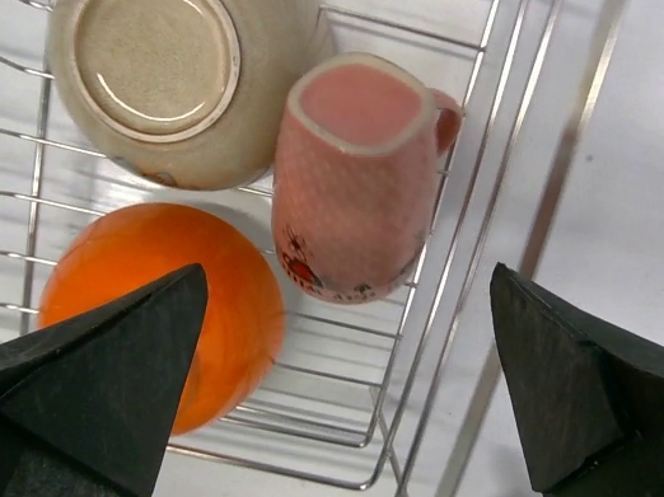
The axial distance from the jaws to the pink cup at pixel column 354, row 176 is 30 mm.
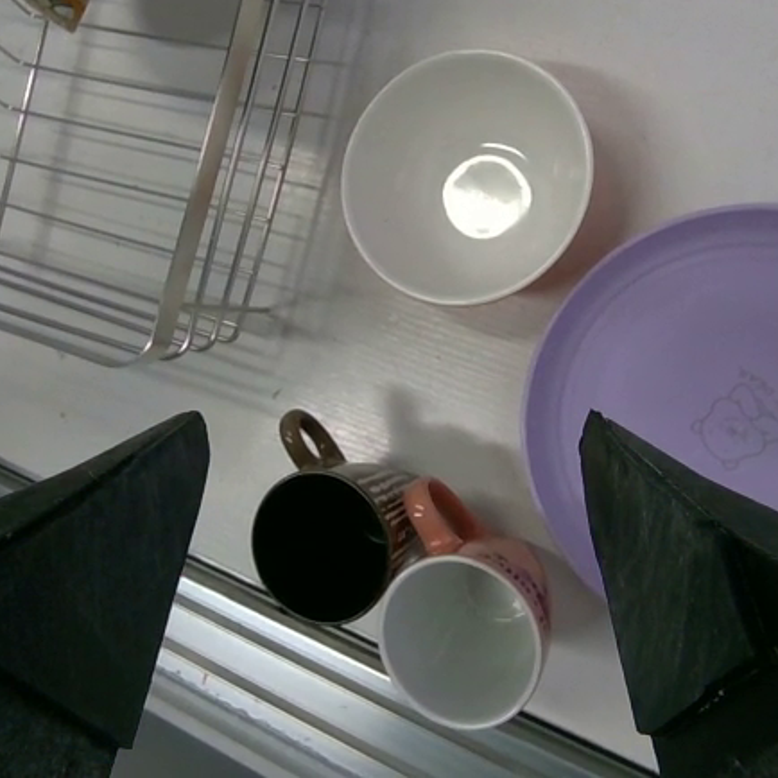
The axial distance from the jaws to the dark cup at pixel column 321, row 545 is 62 mm.
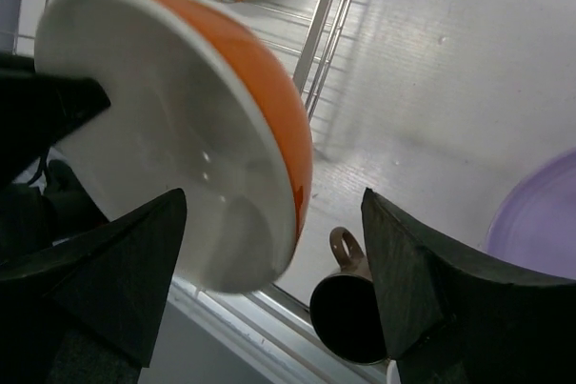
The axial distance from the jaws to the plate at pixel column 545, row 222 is 58 mm.
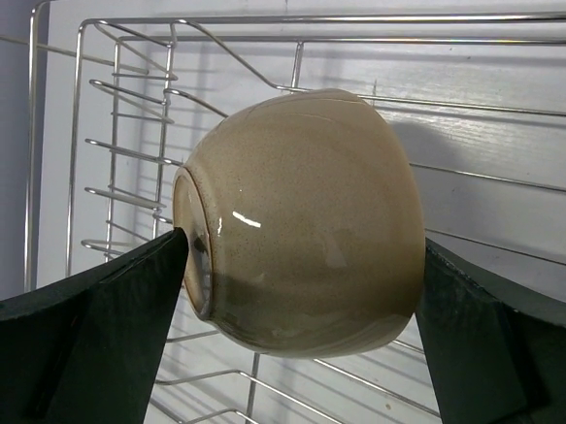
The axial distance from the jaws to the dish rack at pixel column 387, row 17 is 128 mm.
